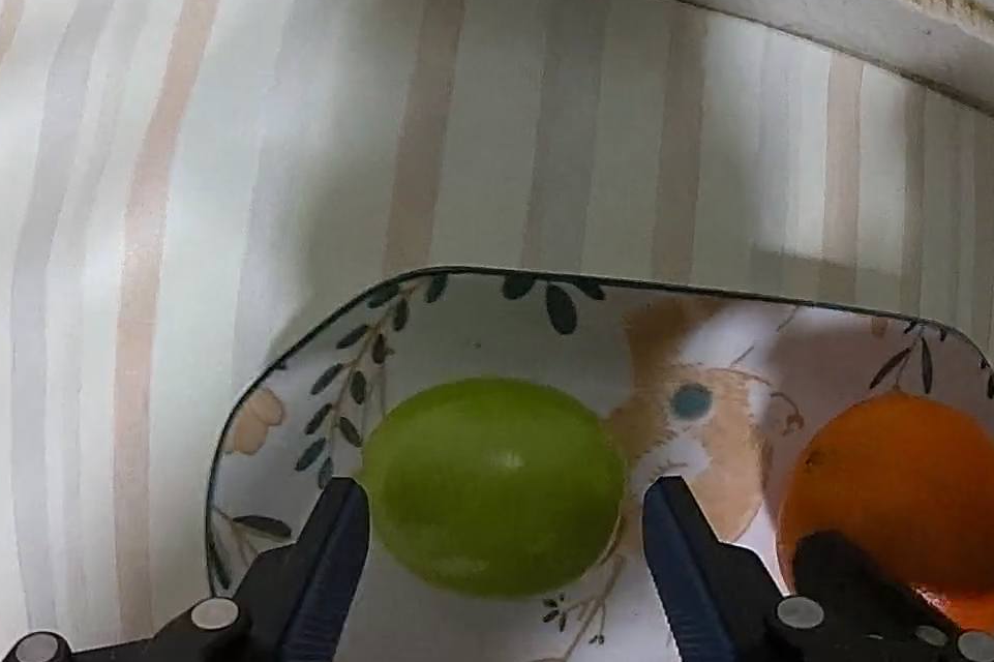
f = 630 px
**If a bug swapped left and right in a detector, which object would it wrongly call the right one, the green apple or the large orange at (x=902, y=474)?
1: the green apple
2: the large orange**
1

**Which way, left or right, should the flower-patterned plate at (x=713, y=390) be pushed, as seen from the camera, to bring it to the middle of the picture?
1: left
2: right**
1

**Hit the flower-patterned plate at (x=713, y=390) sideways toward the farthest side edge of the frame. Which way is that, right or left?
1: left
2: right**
1

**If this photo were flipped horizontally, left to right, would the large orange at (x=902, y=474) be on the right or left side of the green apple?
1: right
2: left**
2

